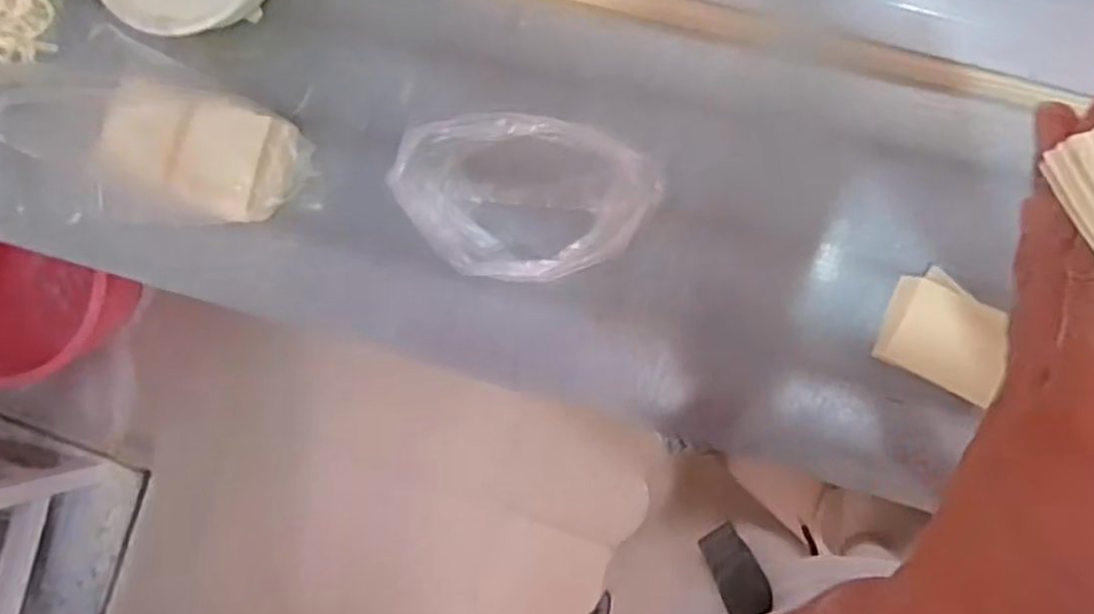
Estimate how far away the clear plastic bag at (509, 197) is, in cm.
63.6
